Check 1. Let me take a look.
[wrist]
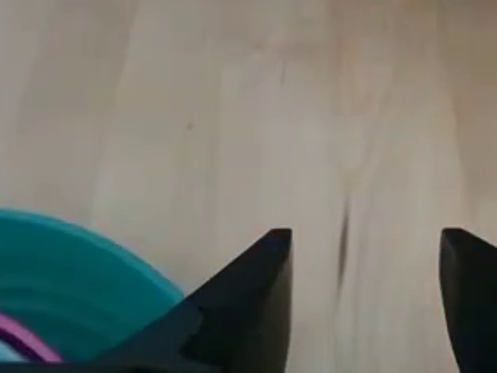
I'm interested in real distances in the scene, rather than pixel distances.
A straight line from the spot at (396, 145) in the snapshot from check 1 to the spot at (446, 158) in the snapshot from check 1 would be 0.7 inches long.
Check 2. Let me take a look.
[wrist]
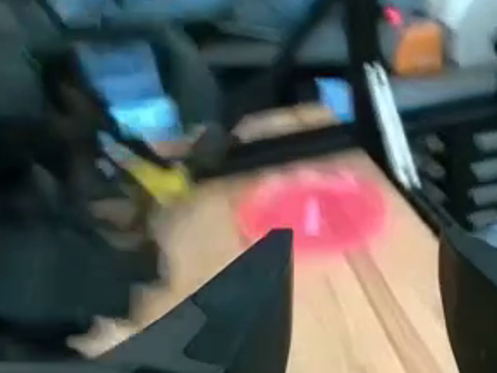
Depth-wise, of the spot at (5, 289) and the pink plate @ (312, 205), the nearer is the spot at (5, 289).
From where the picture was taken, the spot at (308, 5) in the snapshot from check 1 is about 9.4 inches away.
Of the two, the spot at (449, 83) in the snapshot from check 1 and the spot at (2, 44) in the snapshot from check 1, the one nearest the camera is the spot at (449, 83) in the snapshot from check 1.
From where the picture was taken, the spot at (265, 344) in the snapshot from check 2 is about 3.0 inches away.
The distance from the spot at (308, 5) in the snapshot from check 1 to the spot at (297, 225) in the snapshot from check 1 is 4.0 inches.
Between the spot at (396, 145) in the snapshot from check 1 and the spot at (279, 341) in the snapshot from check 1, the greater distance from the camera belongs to the spot at (396, 145) in the snapshot from check 1.
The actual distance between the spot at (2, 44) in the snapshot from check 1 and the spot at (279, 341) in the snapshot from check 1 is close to 9.6 inches.
